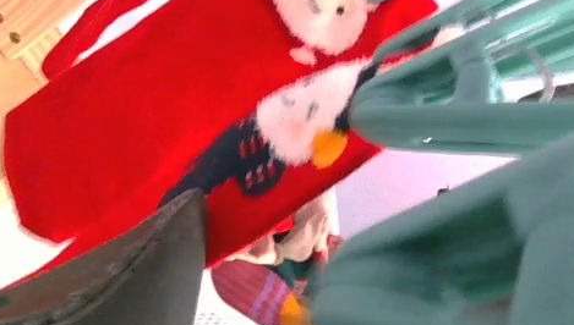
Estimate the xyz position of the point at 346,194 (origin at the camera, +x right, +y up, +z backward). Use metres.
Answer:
(0.103, -0.054, -0.889)

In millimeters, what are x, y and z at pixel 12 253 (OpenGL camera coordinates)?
(-220, -73, -443)

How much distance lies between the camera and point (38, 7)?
1.553 ft

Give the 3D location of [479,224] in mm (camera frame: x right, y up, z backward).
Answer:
(32, -10, -85)

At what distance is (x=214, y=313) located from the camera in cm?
48.3

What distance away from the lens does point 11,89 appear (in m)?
0.50

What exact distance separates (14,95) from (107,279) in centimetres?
46.9

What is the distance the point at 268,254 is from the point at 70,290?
19.49 inches

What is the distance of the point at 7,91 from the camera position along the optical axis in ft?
1.62

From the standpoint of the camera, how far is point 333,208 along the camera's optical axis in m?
0.78

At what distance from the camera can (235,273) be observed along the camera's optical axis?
21.84 inches

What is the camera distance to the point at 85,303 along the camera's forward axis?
0.08 metres

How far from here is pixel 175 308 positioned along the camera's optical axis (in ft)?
0.41

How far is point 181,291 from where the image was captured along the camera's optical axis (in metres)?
0.13
